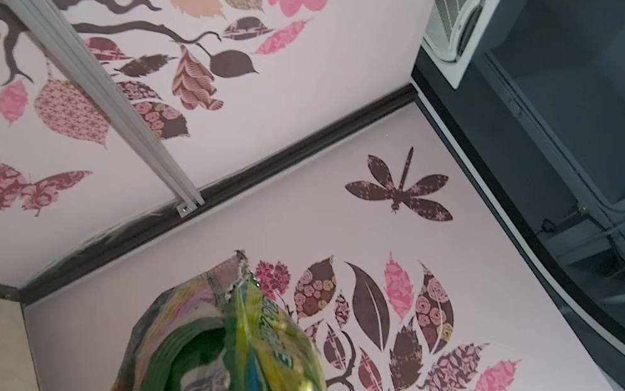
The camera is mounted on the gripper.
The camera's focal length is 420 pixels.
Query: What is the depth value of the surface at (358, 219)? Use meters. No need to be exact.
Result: 0.91 meters
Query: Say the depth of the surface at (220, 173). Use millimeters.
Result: 889 millimeters
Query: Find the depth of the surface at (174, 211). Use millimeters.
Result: 904 millimeters
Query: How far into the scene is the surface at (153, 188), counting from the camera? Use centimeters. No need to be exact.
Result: 82 centimeters
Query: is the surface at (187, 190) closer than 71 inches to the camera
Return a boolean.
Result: true
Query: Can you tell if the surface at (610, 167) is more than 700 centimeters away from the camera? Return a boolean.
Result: false
